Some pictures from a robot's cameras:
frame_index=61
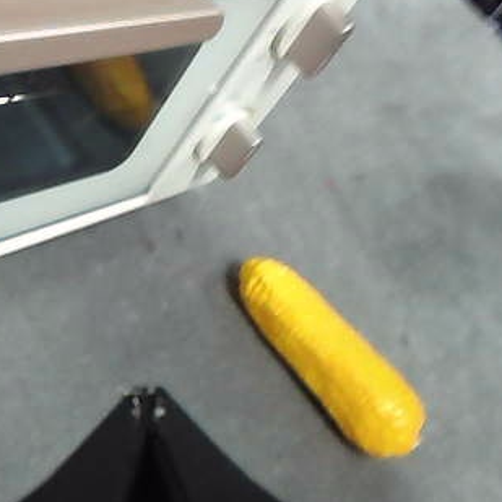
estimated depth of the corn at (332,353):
40.1 centimetres.
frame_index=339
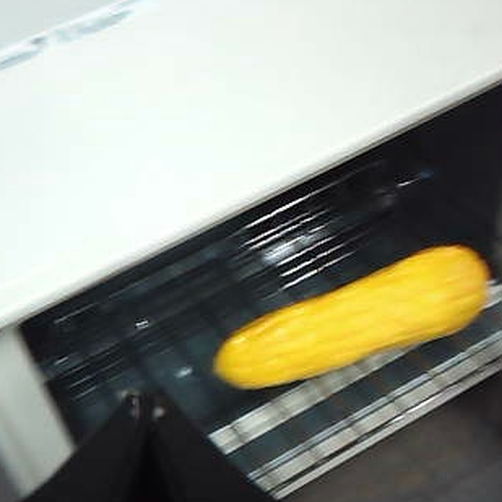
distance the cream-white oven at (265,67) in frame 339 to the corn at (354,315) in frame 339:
12.2 centimetres.
